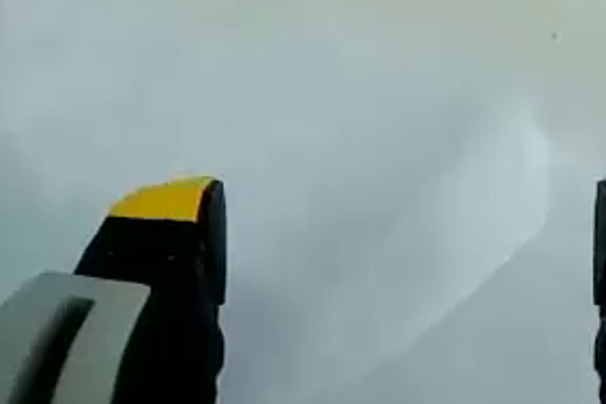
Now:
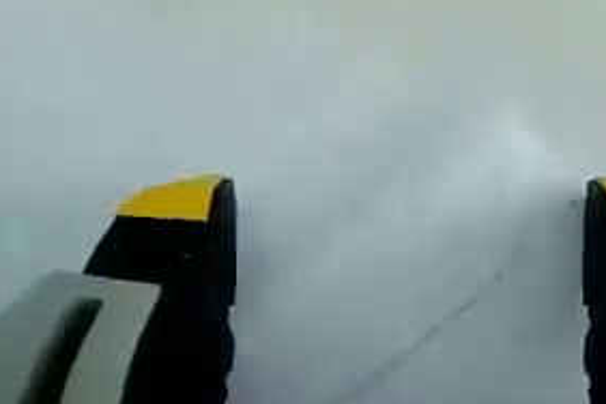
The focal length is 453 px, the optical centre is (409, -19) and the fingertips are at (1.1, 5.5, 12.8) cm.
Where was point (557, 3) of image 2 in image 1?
[568, 13]
